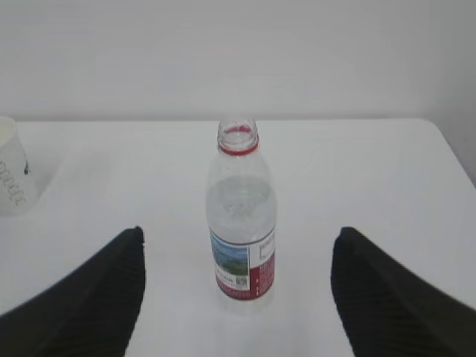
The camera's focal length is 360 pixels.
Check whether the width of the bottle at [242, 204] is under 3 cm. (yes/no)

no

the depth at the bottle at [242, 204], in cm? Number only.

29.7

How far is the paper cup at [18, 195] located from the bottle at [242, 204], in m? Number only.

0.339

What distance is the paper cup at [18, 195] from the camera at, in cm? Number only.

47.7

